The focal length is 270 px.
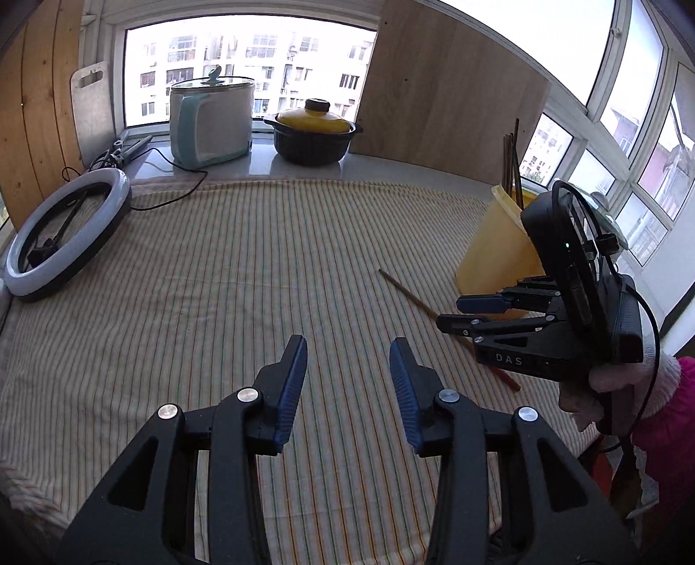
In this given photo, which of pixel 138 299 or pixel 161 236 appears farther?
pixel 161 236

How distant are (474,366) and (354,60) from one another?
26.53 inches

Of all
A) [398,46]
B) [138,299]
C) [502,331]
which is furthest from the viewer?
[398,46]

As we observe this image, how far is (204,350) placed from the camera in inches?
8.18

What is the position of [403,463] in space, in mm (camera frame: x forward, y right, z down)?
(183, 45, 147)

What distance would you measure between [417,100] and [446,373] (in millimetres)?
572

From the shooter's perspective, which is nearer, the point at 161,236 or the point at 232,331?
the point at 232,331

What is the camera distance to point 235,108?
368 mm

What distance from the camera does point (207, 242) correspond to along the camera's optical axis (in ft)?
0.950

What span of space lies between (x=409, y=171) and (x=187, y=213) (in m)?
0.488

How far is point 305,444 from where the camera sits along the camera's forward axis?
7.08 inches

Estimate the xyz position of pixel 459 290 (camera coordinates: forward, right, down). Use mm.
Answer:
(337, 148, 12)

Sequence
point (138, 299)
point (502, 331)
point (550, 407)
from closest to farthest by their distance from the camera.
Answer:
point (502, 331) < point (138, 299) < point (550, 407)

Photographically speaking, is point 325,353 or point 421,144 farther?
point 421,144

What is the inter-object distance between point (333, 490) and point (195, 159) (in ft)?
1.564

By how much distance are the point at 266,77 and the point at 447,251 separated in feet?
1.842

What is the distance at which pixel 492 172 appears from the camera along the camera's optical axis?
687 millimetres

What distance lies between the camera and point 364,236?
0.364 m

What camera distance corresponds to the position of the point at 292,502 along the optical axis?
0.478 feet

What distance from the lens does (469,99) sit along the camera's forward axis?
514 millimetres

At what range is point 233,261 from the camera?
282 millimetres

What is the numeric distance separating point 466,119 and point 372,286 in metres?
0.558

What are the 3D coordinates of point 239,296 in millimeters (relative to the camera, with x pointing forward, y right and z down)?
(255, -107, 14)
